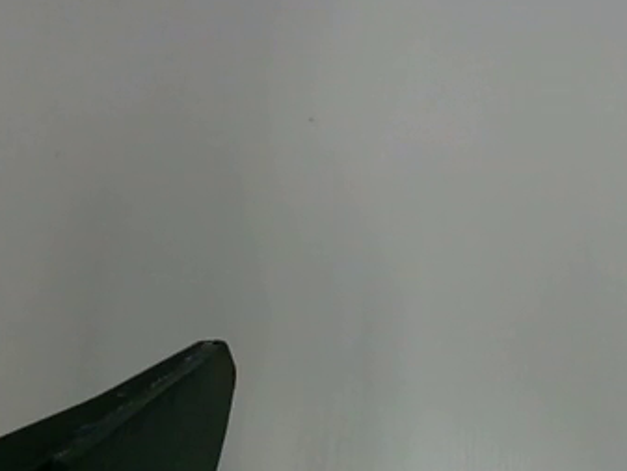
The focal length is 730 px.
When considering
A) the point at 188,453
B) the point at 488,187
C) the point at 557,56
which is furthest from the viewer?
the point at 557,56

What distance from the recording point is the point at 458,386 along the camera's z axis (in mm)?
398

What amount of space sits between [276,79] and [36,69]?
4.99 inches

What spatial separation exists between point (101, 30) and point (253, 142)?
10.4 centimetres

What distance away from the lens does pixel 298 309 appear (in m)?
0.398

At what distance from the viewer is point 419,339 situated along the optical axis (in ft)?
1.321

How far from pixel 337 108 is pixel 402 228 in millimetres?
81

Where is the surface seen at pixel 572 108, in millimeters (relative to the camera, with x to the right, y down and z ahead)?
(170, -84, 462)

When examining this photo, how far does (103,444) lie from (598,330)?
37.8 centimetres

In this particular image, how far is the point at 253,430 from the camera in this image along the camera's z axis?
377 millimetres

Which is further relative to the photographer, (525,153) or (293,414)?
(525,153)

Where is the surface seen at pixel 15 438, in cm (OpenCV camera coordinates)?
(-3.7, 2.6, 9.8)

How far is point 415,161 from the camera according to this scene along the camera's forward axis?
1.423 ft

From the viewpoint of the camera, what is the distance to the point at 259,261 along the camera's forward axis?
40.3 centimetres

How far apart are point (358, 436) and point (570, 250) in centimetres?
17.3

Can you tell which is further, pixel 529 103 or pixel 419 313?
pixel 529 103

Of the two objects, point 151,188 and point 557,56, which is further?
point 557,56

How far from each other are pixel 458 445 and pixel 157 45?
0.280m

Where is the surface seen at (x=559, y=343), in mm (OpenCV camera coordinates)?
(145, 64, 414)

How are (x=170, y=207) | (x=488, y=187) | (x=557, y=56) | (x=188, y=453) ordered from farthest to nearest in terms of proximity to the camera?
(x=557, y=56) > (x=488, y=187) > (x=170, y=207) > (x=188, y=453)

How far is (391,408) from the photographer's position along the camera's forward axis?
15.32 inches

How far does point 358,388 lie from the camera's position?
0.390 m

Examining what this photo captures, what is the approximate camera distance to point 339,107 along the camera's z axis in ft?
1.434
